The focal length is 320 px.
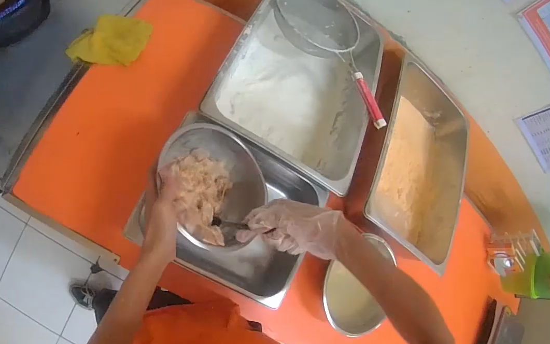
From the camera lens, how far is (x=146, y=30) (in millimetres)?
666

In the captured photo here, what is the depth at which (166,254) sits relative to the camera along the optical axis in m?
0.379

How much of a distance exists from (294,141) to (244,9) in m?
0.504

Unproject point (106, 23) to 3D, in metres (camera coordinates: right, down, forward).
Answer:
(-0.374, -0.377, 0.634)

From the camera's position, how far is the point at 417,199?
0.893 meters

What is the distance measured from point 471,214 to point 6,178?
1.395 metres

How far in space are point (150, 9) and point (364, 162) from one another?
0.662m

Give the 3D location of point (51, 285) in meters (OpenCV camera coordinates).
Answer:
(-0.982, 0.497, 1.096)

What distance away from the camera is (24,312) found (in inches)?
40.10

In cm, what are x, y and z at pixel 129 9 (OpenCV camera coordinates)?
(-34.2, -43.9, 69.0)

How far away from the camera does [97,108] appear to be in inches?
23.35

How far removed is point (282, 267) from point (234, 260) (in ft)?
0.362

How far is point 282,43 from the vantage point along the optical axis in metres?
0.845

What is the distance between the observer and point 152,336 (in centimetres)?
44.1

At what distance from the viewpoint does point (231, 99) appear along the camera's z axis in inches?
28.86

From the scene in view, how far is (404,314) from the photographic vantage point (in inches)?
15.76
